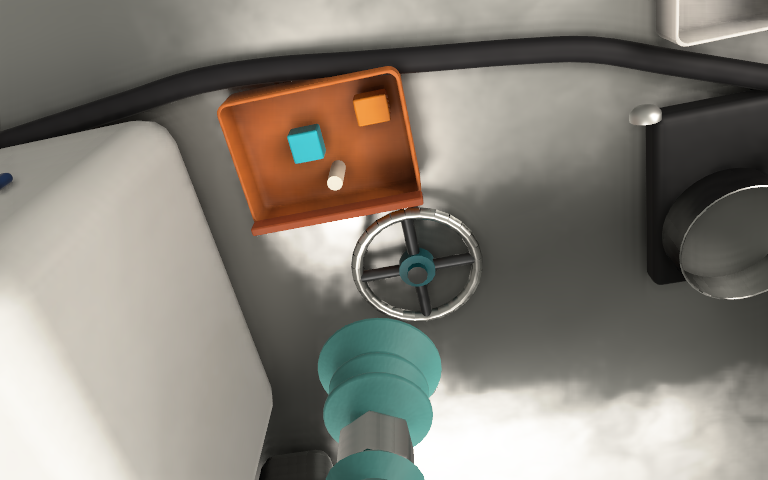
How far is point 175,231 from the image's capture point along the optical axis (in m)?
0.515

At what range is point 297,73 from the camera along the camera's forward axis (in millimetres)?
518

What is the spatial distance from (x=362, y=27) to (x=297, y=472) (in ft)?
1.666

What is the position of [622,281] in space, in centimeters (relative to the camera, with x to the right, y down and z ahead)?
(25.2, 4.4, 63.9)

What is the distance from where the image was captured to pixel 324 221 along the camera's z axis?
548 millimetres

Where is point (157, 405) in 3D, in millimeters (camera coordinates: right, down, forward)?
(-163, 119, 436)

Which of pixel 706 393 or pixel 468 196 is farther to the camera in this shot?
pixel 706 393

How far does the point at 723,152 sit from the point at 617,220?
11.2cm

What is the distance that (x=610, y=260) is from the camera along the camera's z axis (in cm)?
62.7

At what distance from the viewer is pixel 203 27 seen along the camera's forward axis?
52.3cm

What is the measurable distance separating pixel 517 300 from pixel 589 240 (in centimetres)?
9.9

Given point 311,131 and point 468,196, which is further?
point 468,196

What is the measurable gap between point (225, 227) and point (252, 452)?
0.739 ft

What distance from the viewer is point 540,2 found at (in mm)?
510

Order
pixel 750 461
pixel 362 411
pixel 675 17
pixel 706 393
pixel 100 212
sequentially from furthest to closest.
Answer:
pixel 750 461, pixel 706 393, pixel 675 17, pixel 100 212, pixel 362 411

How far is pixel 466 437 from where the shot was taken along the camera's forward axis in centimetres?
74.9

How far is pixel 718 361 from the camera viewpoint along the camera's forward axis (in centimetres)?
68.7

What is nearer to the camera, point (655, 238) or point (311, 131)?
point (311, 131)

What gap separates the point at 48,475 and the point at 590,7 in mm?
525

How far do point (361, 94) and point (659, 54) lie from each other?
25.5cm

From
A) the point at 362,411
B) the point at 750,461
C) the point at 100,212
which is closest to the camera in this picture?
the point at 362,411

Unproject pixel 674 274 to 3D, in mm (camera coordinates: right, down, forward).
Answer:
(288, 34, 599)

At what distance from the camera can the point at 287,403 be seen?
28.61 inches
